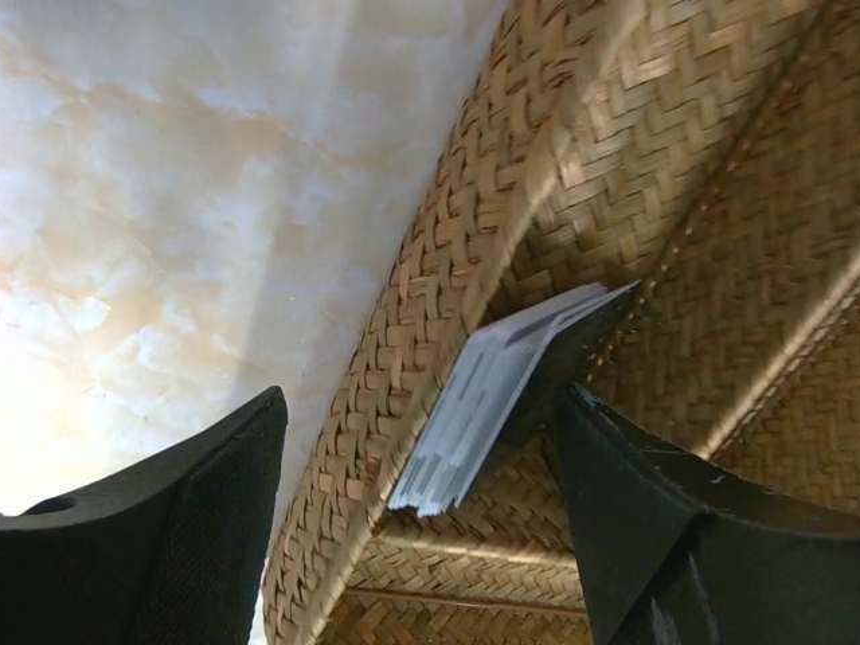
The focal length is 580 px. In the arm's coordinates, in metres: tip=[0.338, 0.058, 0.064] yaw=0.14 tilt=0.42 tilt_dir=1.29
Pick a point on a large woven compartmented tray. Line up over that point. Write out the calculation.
Large woven compartmented tray: pixel (716, 148)
Where the gripper would land: (423, 397)
Gap right in the picture ≈ 0.097 m
Gap up in the picture ≈ 0.052 m
Picture right, in the arm's axes = (cos(yaw), sin(yaw)) = (cos(0.14), sin(0.14)) = (0.990, 0.140)
Picture up, in the arm's axes = (-sin(yaw), cos(yaw)) = (-0.140, 0.990)
Move = gap right * picture right + gap up * picture up = 0.097 * (0.990, 0.140) + 0.052 * (-0.140, 0.990) = (0.089, 0.065) m
Goal = tip + move = (0.338, 0.058) + (0.089, 0.065) = (0.427, 0.123) m
Length of the move = sqrt(0.089^2 + 0.065^2) = 0.110 m
Lined up to begin with (within 0.02 m)? 0.110 >= 0.02, so no
